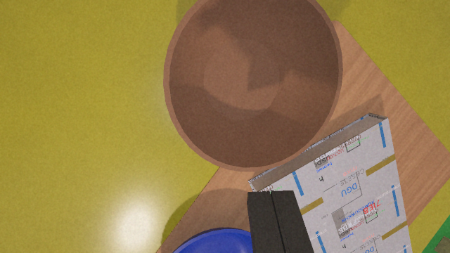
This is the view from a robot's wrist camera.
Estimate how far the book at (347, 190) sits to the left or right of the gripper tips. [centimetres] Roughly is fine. 8 right
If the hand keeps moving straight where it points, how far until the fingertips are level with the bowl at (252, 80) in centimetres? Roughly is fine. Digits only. 8
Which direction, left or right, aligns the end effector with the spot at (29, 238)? left
